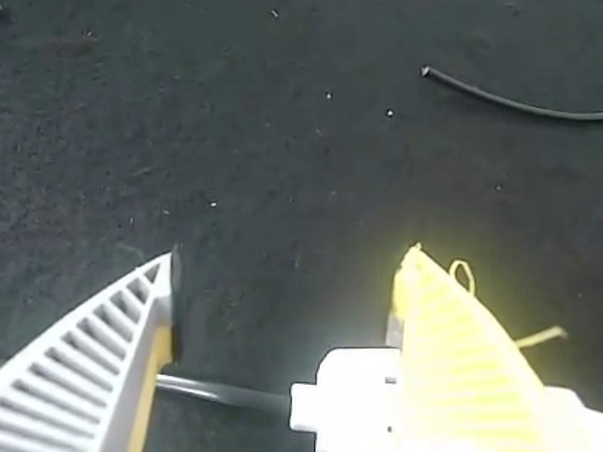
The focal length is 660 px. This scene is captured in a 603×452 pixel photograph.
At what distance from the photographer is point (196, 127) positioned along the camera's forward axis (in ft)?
0.74

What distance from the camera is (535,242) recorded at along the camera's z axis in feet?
0.73

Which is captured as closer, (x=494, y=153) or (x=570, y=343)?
(x=570, y=343)

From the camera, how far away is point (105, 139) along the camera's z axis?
0.22m

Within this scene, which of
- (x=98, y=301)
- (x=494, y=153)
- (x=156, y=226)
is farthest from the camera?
(x=494, y=153)

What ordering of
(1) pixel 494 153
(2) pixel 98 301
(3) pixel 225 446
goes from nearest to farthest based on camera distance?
(2) pixel 98 301
(3) pixel 225 446
(1) pixel 494 153

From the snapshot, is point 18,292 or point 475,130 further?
point 475,130

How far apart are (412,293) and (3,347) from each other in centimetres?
12.6

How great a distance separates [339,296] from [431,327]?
0.350 ft

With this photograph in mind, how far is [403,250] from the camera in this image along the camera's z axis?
216 millimetres

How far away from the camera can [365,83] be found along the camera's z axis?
247 millimetres

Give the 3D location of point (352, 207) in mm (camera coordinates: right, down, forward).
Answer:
(17, -6, 220)

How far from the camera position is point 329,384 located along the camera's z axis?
0.566 feet

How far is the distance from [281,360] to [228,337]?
0.64 inches

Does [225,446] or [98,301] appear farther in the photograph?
[225,446]

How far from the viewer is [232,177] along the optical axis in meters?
0.22

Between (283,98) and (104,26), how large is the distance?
0.07 meters

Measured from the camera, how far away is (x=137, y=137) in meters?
0.22

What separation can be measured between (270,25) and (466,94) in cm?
7.9

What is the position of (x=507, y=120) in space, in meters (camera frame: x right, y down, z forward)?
(0.075, -0.039, 0.248)

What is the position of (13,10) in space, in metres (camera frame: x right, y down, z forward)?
(-0.109, -0.081, 0.239)

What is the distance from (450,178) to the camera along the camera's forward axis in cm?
23.2

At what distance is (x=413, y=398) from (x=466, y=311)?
22 millimetres
